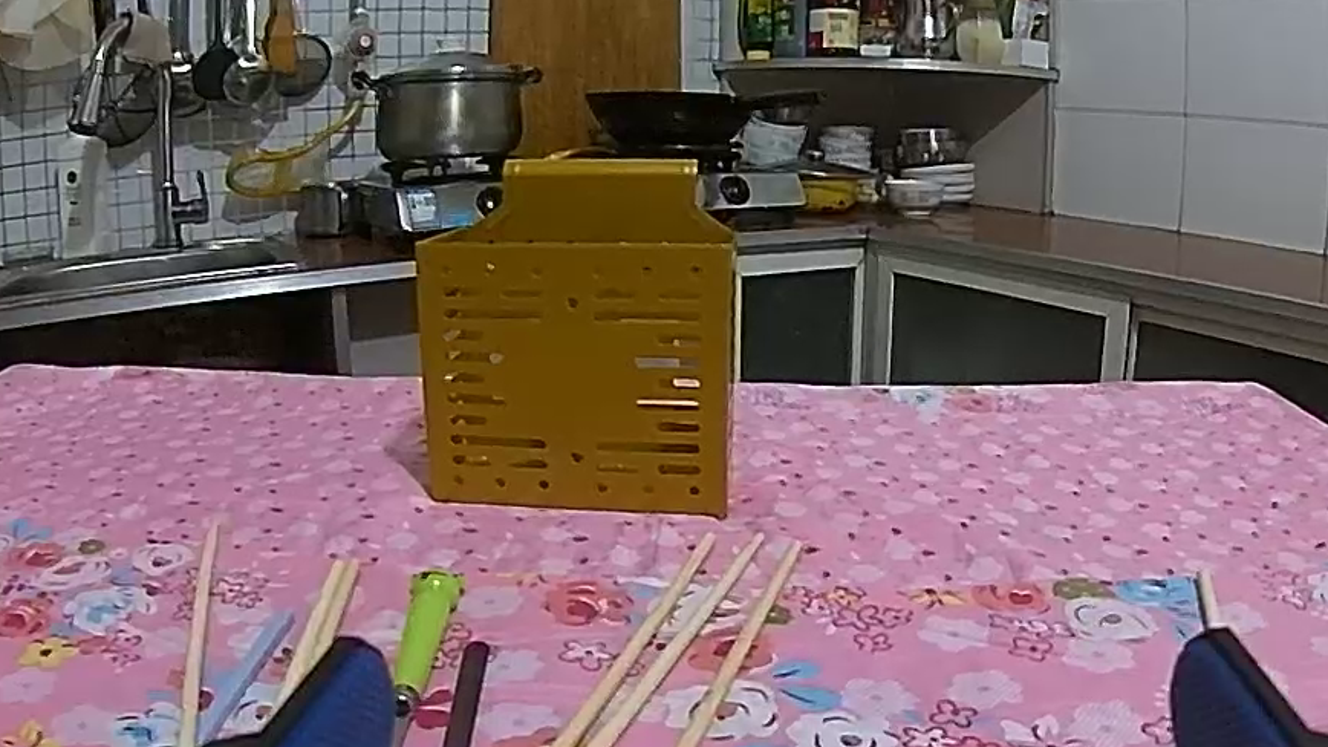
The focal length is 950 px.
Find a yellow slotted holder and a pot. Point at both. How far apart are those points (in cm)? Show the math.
Yellow slotted holder: pixel (574, 319), depth ≈ 43.3 cm
Pot: pixel (455, 104), depth ≈ 136.6 cm
Gap across the image ≈ 55.2 cm
Depth gap = 136.6 - 43.3 = 93.3 cm
Straight-line distance = √(gap across the image² + depth gap²) = √(55.2² + 93.3²) = 108.4 cm
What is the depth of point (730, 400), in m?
0.448
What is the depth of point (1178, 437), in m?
0.570
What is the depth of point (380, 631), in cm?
32.7
